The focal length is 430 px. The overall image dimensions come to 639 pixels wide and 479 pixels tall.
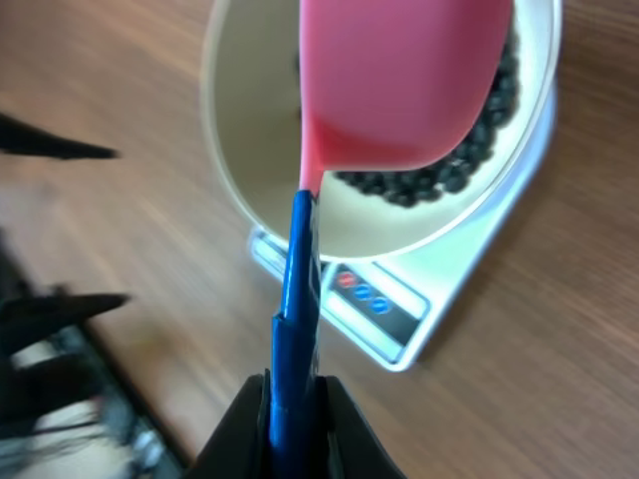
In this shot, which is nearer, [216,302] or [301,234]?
[301,234]

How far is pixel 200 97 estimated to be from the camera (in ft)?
1.270

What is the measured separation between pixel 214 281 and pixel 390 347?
0.191 m

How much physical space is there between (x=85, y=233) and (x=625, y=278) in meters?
0.553

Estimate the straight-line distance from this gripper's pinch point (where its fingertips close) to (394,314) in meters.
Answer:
0.188

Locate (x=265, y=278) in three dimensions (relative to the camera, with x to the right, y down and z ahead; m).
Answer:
(-0.046, 0.033, 0.364)

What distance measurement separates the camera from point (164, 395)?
475 millimetres

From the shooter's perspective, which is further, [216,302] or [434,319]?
[216,302]

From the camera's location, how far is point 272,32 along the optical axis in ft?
0.792

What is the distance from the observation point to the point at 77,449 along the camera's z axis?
487mm

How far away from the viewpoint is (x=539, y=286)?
24.5cm

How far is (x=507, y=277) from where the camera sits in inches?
9.99

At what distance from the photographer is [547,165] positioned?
0.235 m

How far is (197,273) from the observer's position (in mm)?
416

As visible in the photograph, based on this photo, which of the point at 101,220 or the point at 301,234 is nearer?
the point at 301,234

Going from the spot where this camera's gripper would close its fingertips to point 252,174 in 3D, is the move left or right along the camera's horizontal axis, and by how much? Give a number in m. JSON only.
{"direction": "left", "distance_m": 0.033}

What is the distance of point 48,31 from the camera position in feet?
1.766

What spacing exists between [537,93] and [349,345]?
22.2 cm

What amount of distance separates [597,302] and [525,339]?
4.2 cm

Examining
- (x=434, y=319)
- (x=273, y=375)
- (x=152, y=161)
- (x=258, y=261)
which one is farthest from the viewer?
(x=152, y=161)

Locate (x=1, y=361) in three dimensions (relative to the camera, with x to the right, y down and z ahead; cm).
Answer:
(-33.3, 12.8, 43.2)

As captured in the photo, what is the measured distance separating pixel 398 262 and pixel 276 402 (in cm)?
20.1

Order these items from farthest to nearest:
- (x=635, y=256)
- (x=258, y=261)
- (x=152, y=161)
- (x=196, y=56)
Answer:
(x=152, y=161), (x=196, y=56), (x=258, y=261), (x=635, y=256)

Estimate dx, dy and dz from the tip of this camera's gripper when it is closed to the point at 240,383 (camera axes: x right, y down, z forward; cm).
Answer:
(-6.9, 10.0, 30.4)

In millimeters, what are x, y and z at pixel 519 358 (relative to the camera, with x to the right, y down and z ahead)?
(116, 69, 255)

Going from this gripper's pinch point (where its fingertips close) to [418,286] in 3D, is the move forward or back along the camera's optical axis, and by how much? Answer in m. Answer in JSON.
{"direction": "forward", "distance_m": 0.166}

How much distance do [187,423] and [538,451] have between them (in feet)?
1.128
